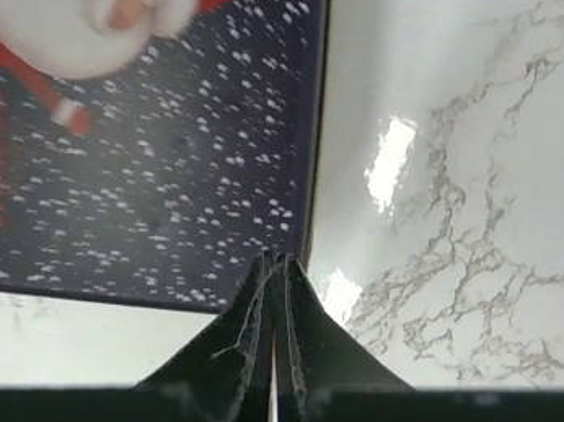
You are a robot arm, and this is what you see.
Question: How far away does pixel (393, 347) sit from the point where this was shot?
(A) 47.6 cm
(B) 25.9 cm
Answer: (B)

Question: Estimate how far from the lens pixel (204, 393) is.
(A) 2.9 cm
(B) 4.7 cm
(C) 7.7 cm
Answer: (C)

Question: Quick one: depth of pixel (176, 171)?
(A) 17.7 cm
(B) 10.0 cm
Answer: (A)

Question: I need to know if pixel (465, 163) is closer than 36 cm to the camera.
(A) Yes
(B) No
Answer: (A)

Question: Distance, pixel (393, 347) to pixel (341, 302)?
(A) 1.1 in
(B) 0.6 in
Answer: (A)

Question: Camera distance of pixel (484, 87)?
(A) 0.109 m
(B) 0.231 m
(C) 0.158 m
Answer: (B)

